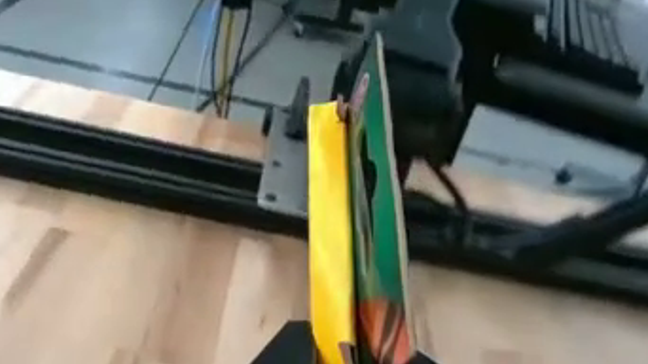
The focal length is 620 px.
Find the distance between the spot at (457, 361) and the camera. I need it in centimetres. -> 40.0
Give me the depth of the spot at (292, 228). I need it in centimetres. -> 46.7
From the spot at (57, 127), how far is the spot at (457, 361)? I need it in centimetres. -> 35.8
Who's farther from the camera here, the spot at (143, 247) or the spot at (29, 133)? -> spot at (29, 133)
